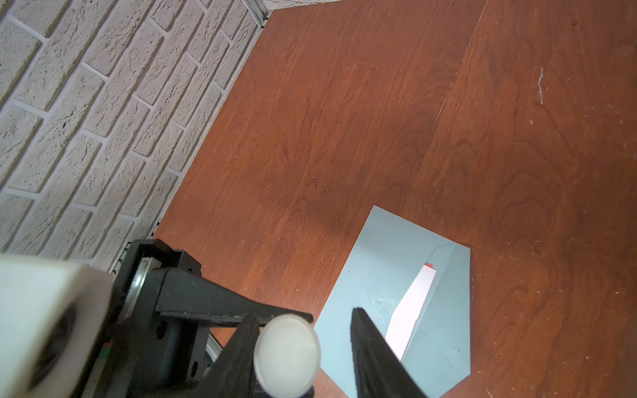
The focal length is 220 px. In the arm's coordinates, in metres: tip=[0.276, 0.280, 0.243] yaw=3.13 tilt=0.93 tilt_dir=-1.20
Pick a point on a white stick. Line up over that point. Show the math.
White stick: pixel (286, 355)
Spot straight below the gripper: (302, 321)
Offset right in the picture ≈ -0.001 m
Offset up in the picture ≈ -0.010 m
Picture right, in the arm's axes = (cos(yaw), sin(yaw)) = (cos(3.13), sin(3.13)) = (-1.000, 0.012)
Picture up, in the arm's axes = (-sin(yaw), cos(yaw)) = (-0.012, -1.000)
Move = offset right · picture right + offset up · picture up = -0.001 · (-1.000, 0.012) + (-0.010) · (-0.012, -1.000) = (0.001, 0.010) m
Goal = tip + move = (0.276, 0.280) + (0.001, 0.010) = (0.277, 0.290) m
Distance to move = √(0.001² + 0.010²) = 0.010 m
Lined up before moving (within 0.02 m)? 0.010 < 0.02, so yes
